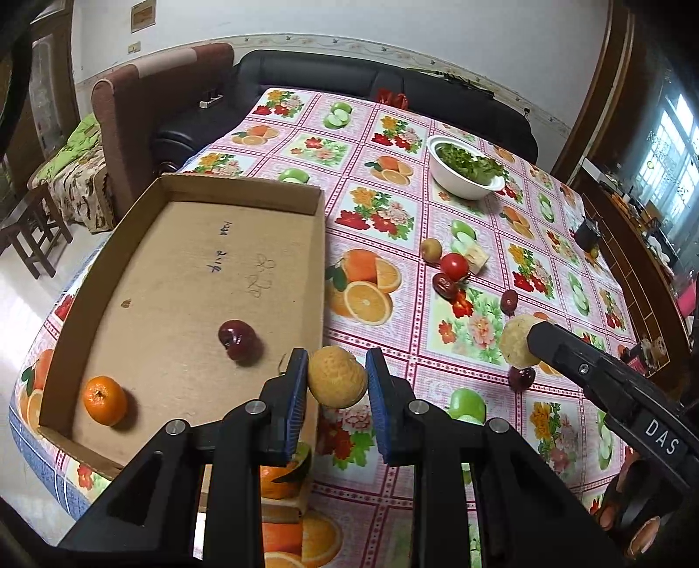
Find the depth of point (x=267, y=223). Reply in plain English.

Looking through the camera, point (x=267, y=223) is about 281mm away.

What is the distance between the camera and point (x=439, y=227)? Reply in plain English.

In this image, the depth of point (x=439, y=227) is roughly 332mm.

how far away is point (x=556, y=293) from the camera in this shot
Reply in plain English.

From the viewpoint of this photo, point (x=556, y=293) is 303mm away.

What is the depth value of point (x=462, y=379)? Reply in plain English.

From the lens, point (x=462, y=379) is about 211mm away.

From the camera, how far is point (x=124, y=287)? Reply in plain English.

Seen from the camera, point (x=124, y=287) lies at a depth of 198mm.

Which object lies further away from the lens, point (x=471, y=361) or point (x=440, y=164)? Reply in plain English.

Between point (x=471, y=361) and point (x=440, y=164), the greater distance from the camera belongs to point (x=440, y=164).

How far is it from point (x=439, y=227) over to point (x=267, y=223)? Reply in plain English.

The segment joining point (x=439, y=227) and point (x=267, y=223) has a length of 217mm.

